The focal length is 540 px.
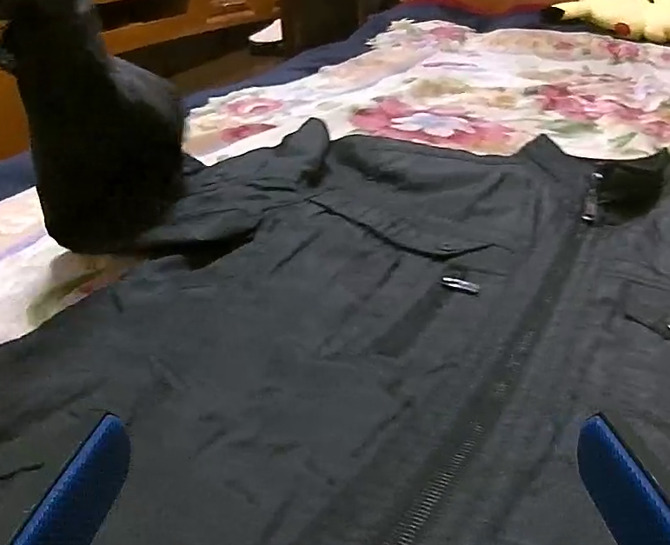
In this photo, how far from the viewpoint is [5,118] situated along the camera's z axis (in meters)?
1.098

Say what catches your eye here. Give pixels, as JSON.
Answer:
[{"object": "floral bedspread", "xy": [530, 95]}, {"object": "sleeve cuff", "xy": [96, 156]}]

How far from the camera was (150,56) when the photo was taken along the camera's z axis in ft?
4.945

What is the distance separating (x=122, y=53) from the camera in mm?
1404

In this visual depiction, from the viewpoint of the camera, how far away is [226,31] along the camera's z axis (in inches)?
67.48

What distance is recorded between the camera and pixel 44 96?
0.336 metres

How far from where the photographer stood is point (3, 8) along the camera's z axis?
0.887ft
